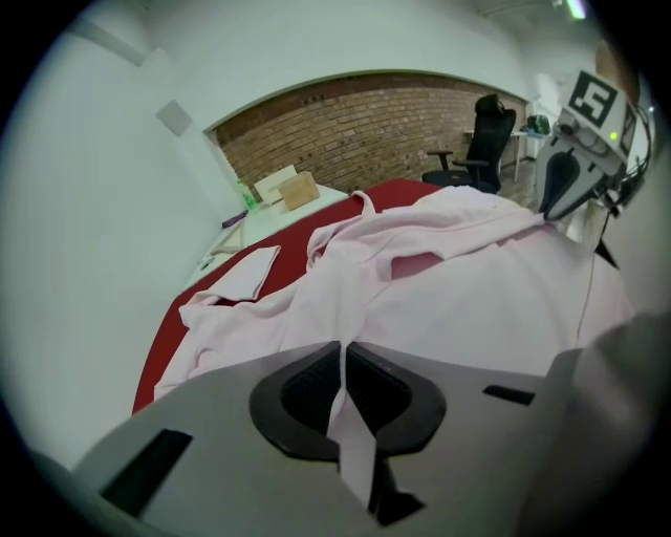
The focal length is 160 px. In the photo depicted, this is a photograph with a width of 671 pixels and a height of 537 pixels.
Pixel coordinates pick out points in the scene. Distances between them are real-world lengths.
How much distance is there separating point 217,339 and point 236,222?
33.73 inches

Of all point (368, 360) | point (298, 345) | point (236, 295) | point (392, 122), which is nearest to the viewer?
point (368, 360)

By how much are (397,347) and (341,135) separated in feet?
4.871

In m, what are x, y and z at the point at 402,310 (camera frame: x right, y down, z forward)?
(0.052, 0.038, 0.125)

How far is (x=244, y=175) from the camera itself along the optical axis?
1.019 m

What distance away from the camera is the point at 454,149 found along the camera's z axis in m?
1.395

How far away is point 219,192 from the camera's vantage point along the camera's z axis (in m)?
0.839

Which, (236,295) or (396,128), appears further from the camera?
(396,128)

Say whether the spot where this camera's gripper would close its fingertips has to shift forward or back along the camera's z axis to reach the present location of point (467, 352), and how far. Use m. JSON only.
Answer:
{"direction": "back", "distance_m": 0.027}

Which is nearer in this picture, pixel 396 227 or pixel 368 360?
pixel 368 360

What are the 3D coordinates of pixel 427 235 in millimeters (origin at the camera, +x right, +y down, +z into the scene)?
(95, -33, 158)

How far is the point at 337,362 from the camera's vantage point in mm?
96

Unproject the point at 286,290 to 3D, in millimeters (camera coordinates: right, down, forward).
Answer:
(-63, 29, 182)

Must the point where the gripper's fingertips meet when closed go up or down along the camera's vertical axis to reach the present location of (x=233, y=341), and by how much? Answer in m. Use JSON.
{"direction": "down", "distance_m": 0.029}

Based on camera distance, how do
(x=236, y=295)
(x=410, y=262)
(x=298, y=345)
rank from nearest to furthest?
(x=298, y=345), (x=410, y=262), (x=236, y=295)

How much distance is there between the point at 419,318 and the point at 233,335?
0.189 metres

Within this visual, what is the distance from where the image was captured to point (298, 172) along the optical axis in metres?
1.143

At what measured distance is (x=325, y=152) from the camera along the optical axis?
1123 mm

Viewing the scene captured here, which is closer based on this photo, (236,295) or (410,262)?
(410,262)

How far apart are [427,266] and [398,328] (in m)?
0.074

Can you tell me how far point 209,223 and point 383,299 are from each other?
97.4cm

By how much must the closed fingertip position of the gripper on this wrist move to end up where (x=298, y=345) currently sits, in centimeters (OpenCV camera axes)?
(-4.2, 1.3, 1.1)

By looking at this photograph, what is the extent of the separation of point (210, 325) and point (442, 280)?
0.866ft

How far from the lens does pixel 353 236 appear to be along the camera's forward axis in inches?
6.53

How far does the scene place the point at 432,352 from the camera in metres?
0.108

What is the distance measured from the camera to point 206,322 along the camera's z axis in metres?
0.162

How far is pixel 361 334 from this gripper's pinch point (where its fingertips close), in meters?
0.018
